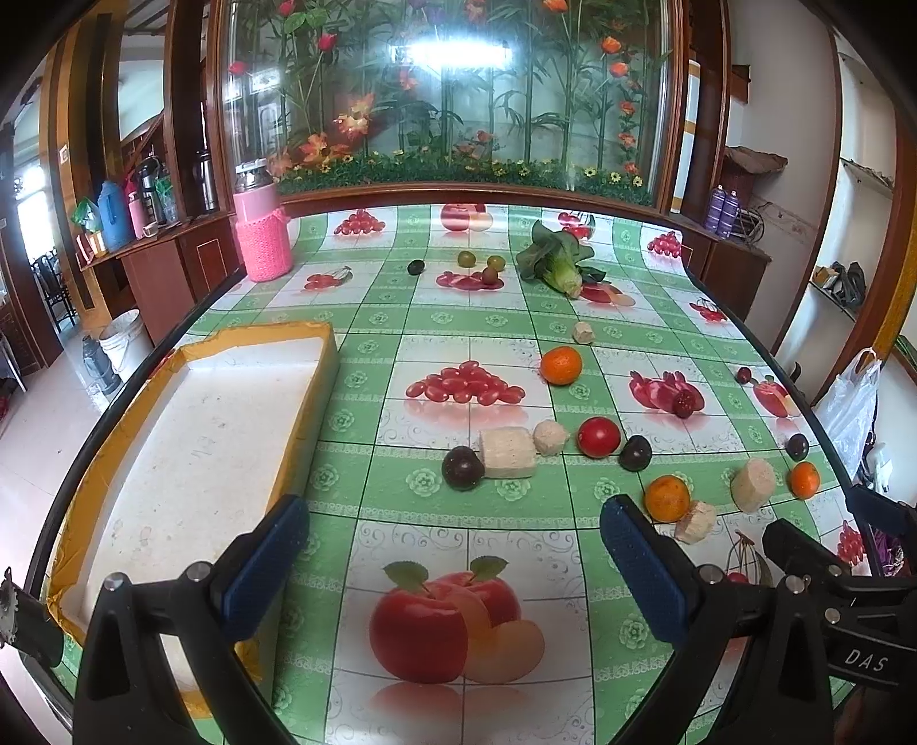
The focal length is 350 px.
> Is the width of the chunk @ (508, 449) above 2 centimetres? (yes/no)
Yes.
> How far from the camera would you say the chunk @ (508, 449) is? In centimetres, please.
21.3 centimetres.
